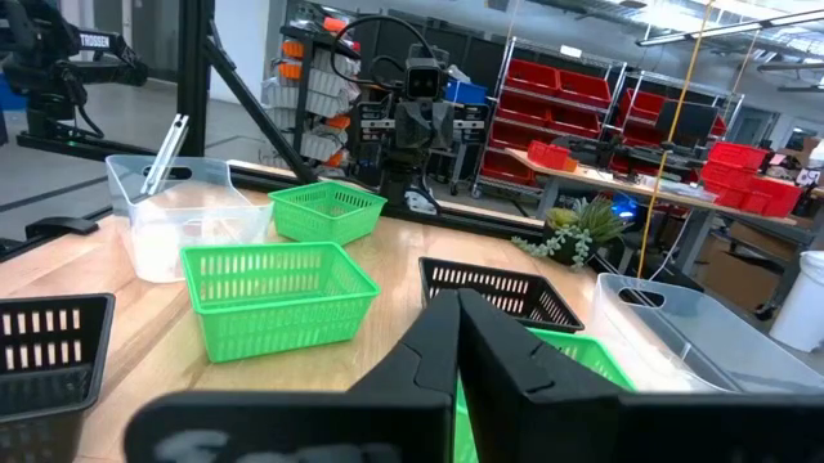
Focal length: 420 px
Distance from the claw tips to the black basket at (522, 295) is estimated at 39.8cm.
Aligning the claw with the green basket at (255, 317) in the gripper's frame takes 13.0cm to the left and 11.3cm down.
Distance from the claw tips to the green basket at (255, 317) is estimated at 24.5cm.
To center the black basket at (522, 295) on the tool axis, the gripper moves 11.5cm to the right and 18.3cm down.
